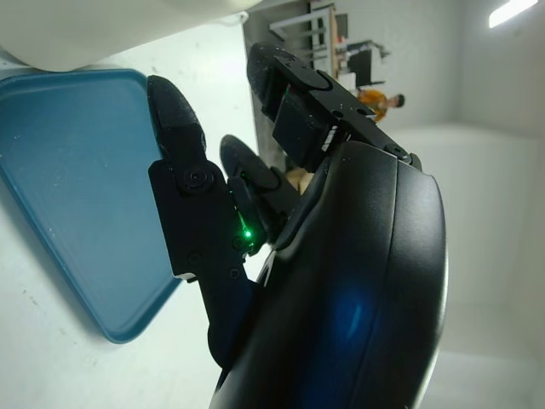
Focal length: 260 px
need distance the spot at (466,290) to the spot at (138,65)
[centimeters]
Answer:
~464 cm
Determine the distance from the spot at (405,115) to the spot at (527,89). [centimeters]
Answer:
~141 cm
For this image, determine the depth of the spot at (527,89). [centimeters]
Answer:
~291 cm
Going by depth from the camera, is the spot at (512,22) the nearer one relative to the spot at (76,14)?
Answer:
nope
Is the spot at (466,290) further back in the scene than the spot at (432,290)?
Answer:
yep
Tell me the distance from the viewpoint to the spot at (138,65). [centimeters]
Answer:
~28 cm
Range to the spot at (405,115)? [centimeters]
Answer:
~401 cm
Say how far the spot at (76,14) is from the spot at (432,290). [centimeters]
Answer:
~21 cm
